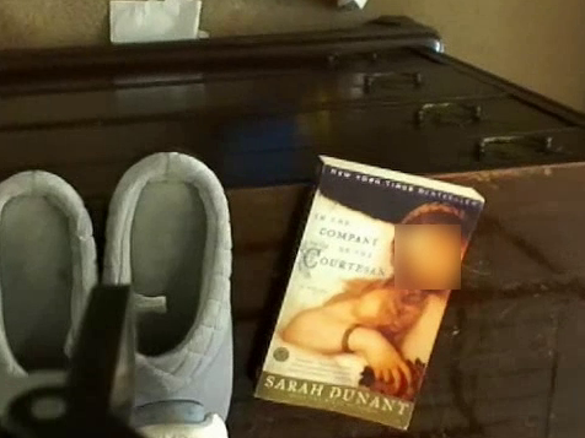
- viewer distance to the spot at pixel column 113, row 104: 41.2 inches
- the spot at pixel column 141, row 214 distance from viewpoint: 25.4 inches
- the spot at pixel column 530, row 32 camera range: 61.5 inches
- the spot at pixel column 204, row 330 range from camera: 25.3 inches
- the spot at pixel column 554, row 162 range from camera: 30.2 inches
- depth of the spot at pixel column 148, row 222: 25.6 inches
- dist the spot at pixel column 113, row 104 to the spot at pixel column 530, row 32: 32.3 inches
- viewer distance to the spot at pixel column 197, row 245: 26.1 inches
